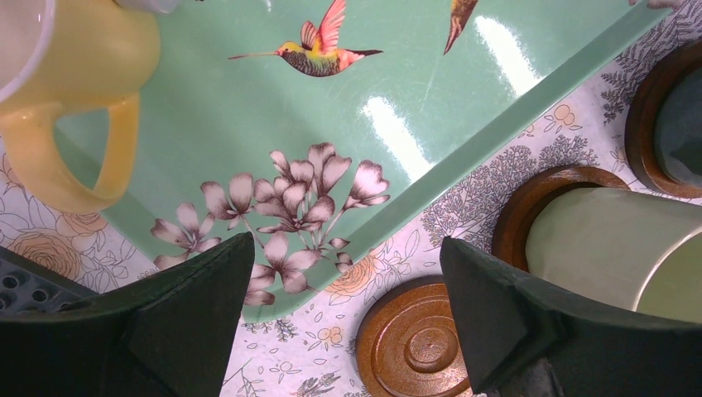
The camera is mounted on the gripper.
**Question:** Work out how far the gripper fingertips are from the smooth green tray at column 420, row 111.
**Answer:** 112 mm.

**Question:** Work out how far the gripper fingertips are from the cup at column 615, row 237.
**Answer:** 140 mm.

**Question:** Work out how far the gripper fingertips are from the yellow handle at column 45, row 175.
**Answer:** 106 mm.

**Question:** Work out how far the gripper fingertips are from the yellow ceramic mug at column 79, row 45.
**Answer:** 115 mm.

